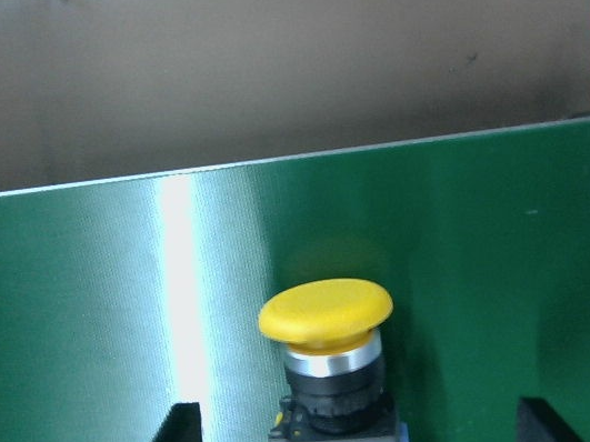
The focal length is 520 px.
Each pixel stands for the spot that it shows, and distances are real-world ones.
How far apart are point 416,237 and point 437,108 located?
0.276ft

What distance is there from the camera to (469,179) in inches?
6.17

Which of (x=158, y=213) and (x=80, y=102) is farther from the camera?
(x=80, y=102)

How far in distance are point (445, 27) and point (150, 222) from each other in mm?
145

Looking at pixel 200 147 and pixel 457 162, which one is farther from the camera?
pixel 200 147

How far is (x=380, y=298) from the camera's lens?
0.156 m

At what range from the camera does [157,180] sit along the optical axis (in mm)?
173

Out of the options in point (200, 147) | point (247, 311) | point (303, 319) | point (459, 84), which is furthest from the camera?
point (200, 147)

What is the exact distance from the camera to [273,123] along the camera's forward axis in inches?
9.23

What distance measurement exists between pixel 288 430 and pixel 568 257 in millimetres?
102

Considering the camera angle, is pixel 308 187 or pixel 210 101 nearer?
pixel 308 187

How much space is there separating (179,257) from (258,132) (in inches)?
3.27

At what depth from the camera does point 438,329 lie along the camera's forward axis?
164 mm

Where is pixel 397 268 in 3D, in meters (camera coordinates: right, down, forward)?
(0.033, 0.015, 0.164)

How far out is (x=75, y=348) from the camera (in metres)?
0.187

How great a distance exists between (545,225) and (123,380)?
0.494ft

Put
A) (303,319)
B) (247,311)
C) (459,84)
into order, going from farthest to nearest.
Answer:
(459,84), (247,311), (303,319)

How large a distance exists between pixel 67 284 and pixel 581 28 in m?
0.224

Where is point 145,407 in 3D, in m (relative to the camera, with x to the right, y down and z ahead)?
(-0.053, 0.066, 0.185)

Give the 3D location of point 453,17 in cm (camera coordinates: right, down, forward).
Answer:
(6.7, -8.6, 21.6)

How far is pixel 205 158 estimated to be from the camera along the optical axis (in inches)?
9.52

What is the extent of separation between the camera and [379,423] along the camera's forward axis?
0.500 feet

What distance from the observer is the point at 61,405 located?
19.0cm
